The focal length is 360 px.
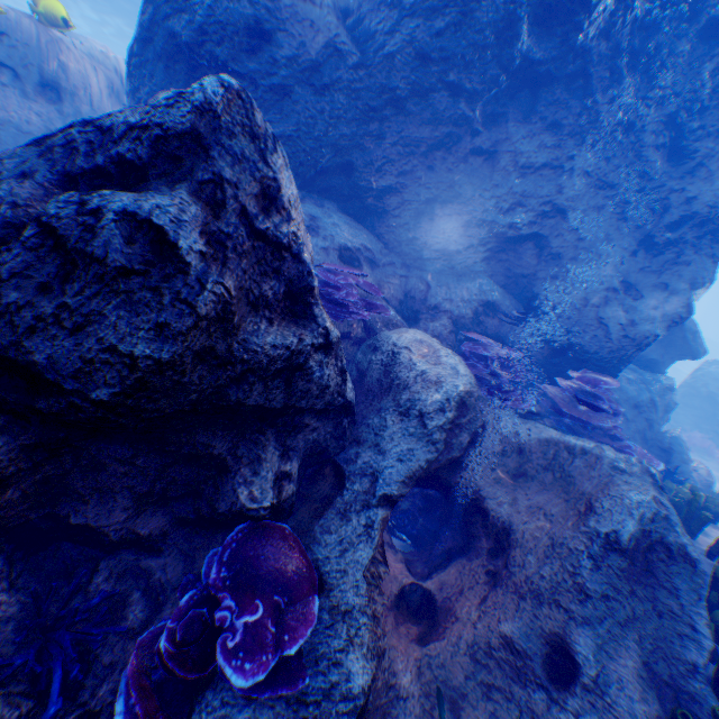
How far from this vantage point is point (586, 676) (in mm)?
3164

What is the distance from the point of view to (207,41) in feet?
18.4

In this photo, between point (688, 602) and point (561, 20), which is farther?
point (561, 20)

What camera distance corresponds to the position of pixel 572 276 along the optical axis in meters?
7.52

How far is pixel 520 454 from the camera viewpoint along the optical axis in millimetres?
5020

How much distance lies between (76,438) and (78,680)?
4.85ft

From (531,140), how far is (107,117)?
22.8ft

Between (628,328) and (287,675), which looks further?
(628,328)

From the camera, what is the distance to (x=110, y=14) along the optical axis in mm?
24141

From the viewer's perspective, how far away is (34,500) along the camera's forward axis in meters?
2.35

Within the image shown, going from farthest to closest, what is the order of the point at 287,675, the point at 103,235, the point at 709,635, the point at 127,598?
1. the point at 709,635
2. the point at 127,598
3. the point at 287,675
4. the point at 103,235

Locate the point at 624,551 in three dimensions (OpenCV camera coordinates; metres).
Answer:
(2.60, 1.88, 3.53)

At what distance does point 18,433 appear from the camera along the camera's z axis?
196 centimetres

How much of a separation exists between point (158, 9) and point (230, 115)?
549 cm

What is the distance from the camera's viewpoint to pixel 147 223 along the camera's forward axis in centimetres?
201

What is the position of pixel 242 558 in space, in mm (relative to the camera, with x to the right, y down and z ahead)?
(-849, 1442, 2600)

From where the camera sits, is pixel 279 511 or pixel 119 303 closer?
pixel 119 303

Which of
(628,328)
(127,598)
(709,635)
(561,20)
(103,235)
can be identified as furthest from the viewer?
(628,328)

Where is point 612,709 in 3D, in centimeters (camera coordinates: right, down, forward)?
(214, 296, 304)

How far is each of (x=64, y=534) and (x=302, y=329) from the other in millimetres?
2411

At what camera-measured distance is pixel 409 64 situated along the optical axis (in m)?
5.96

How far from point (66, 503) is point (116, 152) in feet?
8.03

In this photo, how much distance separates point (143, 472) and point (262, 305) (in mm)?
1554
